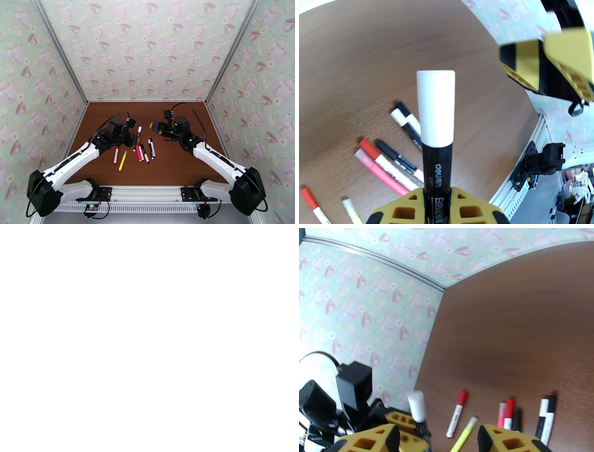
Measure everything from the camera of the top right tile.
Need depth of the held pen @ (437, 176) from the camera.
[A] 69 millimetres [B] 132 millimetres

[A] 69 millimetres

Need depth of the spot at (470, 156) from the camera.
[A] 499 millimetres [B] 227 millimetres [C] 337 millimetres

[C] 337 millimetres

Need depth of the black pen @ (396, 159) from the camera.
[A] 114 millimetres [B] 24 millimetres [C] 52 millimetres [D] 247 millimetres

[D] 247 millimetres

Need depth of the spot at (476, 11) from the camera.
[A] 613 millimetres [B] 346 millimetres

[A] 613 millimetres

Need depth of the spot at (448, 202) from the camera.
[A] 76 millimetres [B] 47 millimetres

[A] 76 millimetres

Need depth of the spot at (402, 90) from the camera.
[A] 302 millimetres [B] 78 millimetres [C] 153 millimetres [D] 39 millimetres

[A] 302 millimetres

